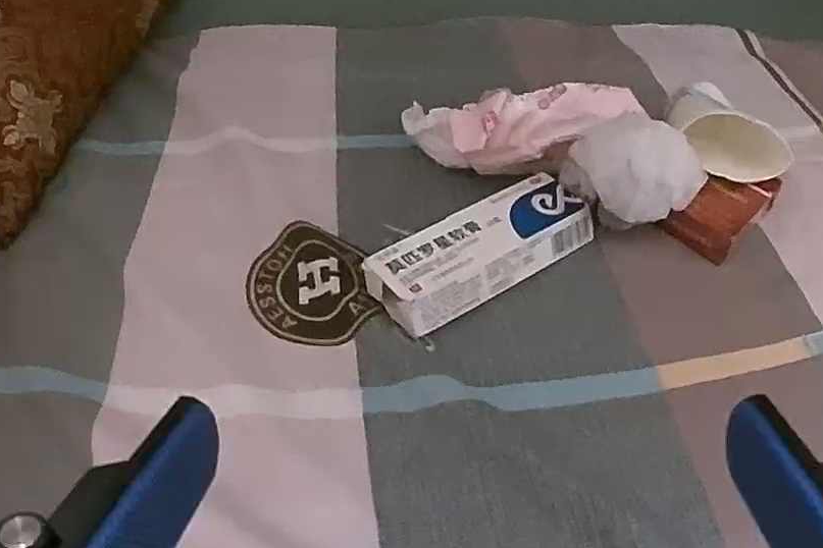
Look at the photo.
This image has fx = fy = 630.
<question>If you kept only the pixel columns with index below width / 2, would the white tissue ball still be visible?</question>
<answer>no</answer>
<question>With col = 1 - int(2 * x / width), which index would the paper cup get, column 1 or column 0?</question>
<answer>column 0</answer>
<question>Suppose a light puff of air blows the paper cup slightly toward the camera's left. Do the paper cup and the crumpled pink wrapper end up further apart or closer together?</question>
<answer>closer together</answer>
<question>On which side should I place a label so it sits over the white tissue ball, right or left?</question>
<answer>right</answer>
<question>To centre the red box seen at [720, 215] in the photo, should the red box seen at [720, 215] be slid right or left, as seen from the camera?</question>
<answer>left</answer>
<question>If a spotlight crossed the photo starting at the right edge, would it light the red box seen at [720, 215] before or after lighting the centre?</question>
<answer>before</answer>
